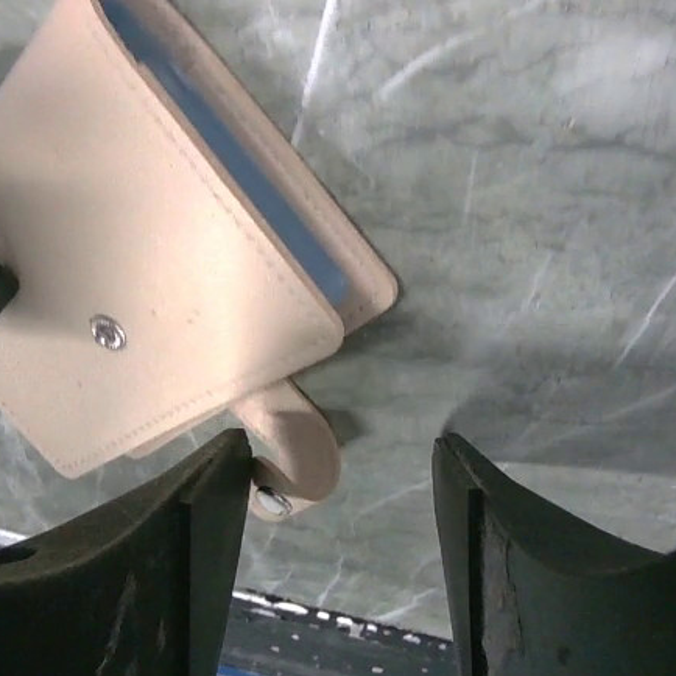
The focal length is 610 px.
**Question:** If the card holder at (x=161, y=307) were pushed to the right in the image, would it end up nearer the photo's centre?
**Answer:** yes

**Question:** If the card holder at (x=161, y=307) must end up exactly halfway across the photo, which way does it travel, left or right?
**Answer:** right

